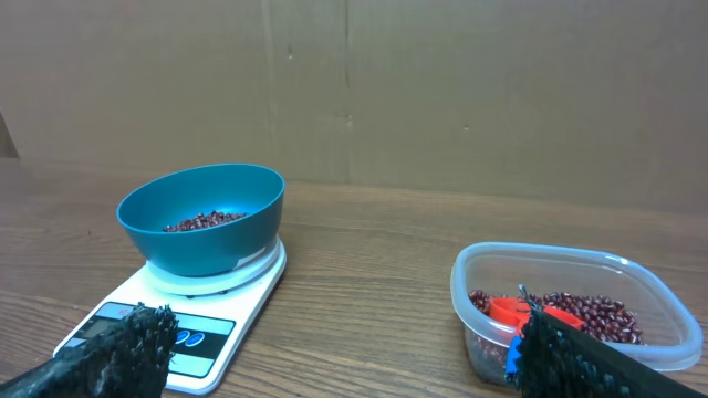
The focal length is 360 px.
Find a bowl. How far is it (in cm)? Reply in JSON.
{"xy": [232, 187], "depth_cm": 45.5}
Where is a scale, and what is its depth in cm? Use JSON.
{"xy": [217, 302], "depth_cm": 34.1}
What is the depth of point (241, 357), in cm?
31.1
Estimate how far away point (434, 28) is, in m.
0.52
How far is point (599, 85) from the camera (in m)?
0.50
